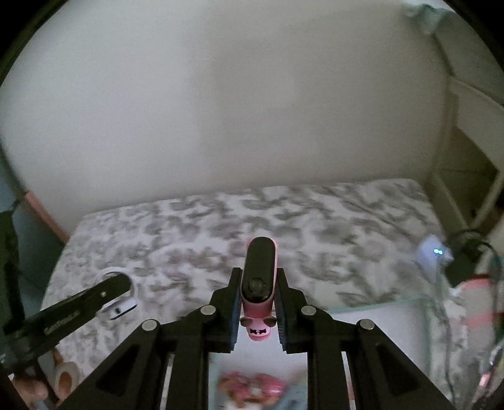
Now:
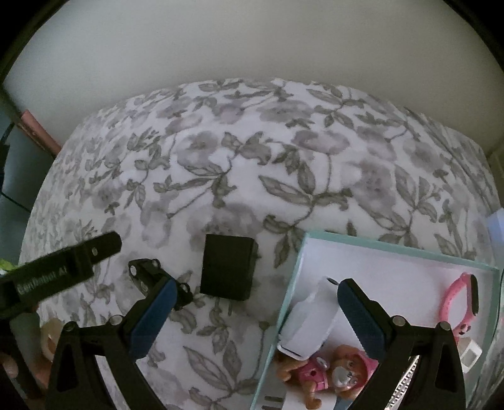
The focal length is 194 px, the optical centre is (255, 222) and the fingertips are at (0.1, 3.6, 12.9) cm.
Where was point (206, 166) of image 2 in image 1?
[178, 274]
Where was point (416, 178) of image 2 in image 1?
[315, 256]
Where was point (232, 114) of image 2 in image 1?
[192, 232]
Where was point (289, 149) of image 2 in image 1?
[223, 260]
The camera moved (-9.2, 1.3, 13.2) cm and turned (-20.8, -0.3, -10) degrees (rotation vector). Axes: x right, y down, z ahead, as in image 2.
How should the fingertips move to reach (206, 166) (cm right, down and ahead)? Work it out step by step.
Same point in image 1: (178, 274)
Lens distortion: too large to triangulate
Depth ≈ 21.9 cm
Right of the camera ≈ -5.9 cm
Down from the camera ≈ -6.6 cm
Offset = (right, down, depth) - fingertips = (-5.9, -6.6, 21.9) - (0.1, 3.6, 12.9) = (-6.0, -10.2, 9.0) cm
Would closing now pinch that exact spot? no
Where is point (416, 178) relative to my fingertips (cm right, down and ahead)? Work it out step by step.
Same point in image 1: (315, 256)
Lens distortion: too large to triangulate
Depth ≈ 16.2 cm
Right of the camera ≈ 18.5 cm
Down from the camera ≈ -5.1 cm
Offset = (right, down, depth) - fingertips = (18.5, -5.1, 16.2) - (0.1, 3.6, 12.9) = (18.4, -8.7, 3.3) cm
Would closing now pinch that exact spot? no
